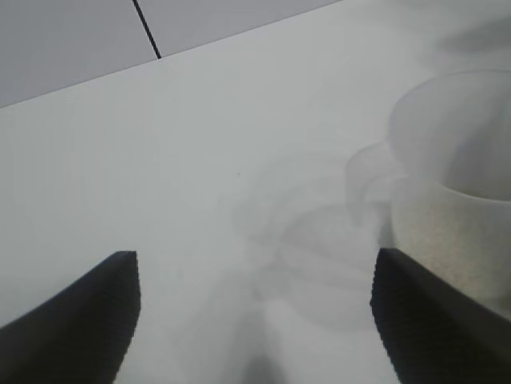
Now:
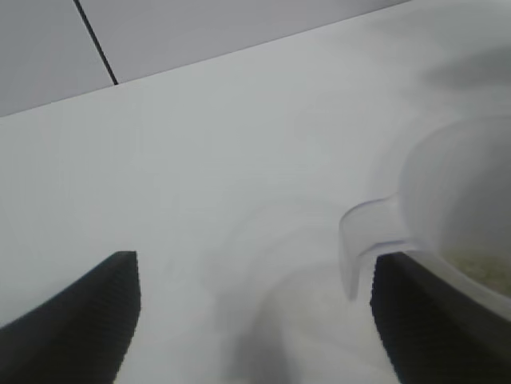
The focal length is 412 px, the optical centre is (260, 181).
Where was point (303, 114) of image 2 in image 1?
[328, 77]
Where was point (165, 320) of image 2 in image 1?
[219, 241]
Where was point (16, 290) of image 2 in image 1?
[96, 223]
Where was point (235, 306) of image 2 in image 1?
[275, 230]
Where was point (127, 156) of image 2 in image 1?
[175, 118]
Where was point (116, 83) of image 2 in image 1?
[159, 57]
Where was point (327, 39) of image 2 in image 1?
[350, 10]
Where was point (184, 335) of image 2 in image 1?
[235, 251]
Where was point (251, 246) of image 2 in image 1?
[286, 186]
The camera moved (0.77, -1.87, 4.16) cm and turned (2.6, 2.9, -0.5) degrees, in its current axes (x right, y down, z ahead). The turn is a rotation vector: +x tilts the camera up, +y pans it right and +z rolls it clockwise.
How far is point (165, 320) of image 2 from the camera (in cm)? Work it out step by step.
Same point in image 1: (219, 241)
Lens distortion: small
With the camera's turn undone = (219, 241) rotated by (-2.6, -2.9, 0.5) degrees = (197, 260)
Shift in y = 260 - 320 = -60 px
Pixels from centre = 260 - 181 = 79 px
Depth = (focal length * move down - pixels from centre * move ahead) / shift = (412 * (-1.87) - 79 * 4.16) / (-60) = (-770.44 - 328.64) / (-60) = -1099.08 / (-60) = 18.3 cm
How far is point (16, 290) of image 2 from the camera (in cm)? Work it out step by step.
Same point in image 1: (96, 223)
Lens distortion: small
With the camera's turn undone = (96, 223) rotated by (-2.6, -2.9, 0.5) degrees = (70, 242)
Shift in x = 70 - 16 = 54 px
Pixels from centre = 70 - 260 = -190 px
Depth = (focal length * move right - pixels from centre * move ahead) / shift = (412 * 0.77 - (-190) * 4.16) / 54 = (317.24 - (-790.4)) / 54 = 1107.64 / 54 = 20.5 cm
